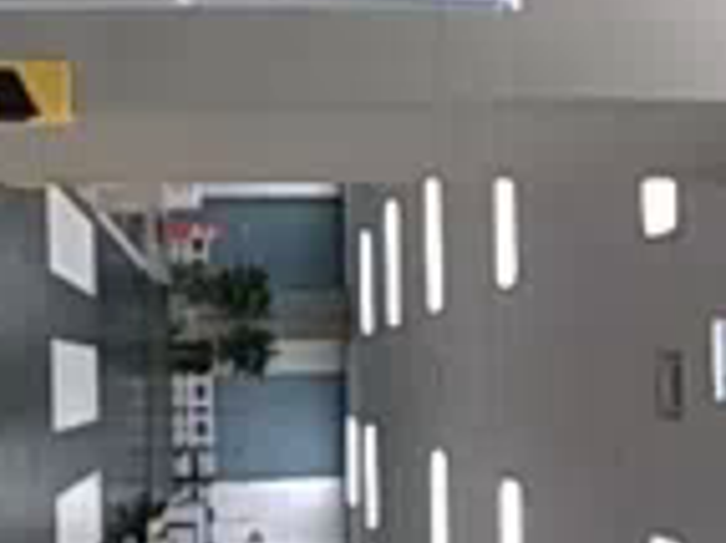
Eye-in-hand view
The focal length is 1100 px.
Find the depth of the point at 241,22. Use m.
About 2.04 m.
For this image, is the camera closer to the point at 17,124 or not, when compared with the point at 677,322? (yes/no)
Yes.
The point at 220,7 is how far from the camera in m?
About 2.03 m.
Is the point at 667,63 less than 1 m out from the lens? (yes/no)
No.
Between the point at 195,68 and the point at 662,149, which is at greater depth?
The point at 662,149.
